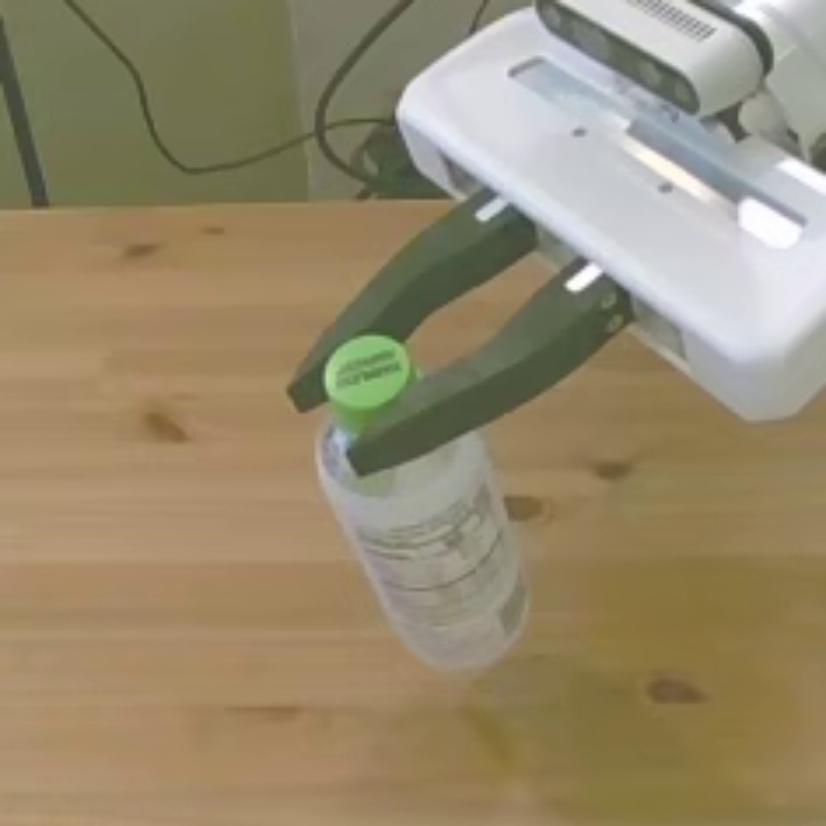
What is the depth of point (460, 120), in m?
0.507
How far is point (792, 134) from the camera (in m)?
0.455
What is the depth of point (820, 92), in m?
0.457
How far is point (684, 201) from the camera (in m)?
0.450
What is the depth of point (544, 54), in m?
0.519
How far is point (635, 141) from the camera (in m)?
0.478
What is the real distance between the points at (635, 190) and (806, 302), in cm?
7.7
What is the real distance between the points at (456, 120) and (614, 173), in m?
0.071
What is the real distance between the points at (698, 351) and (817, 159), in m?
0.089
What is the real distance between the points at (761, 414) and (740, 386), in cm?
1.5
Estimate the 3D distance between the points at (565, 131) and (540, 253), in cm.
4.5
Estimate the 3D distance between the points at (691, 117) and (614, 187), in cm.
3.5
